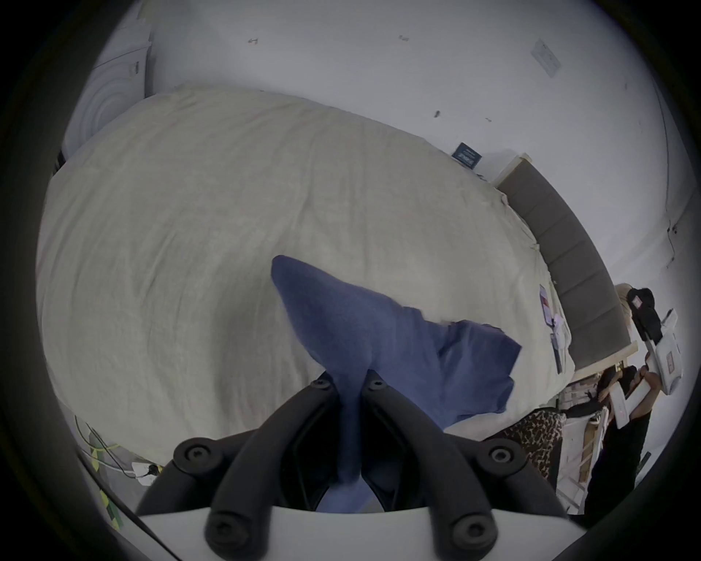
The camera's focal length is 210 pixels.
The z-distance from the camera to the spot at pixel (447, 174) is 696 millimetres.
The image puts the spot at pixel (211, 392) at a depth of 159 millimetres.
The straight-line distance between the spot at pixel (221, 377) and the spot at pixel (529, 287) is 821 millimetres.
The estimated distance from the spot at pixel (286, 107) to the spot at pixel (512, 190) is 1210 millimetres.
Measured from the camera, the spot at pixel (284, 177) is 331 millimetres away.
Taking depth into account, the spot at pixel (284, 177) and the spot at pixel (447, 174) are 666 millimetres apart.
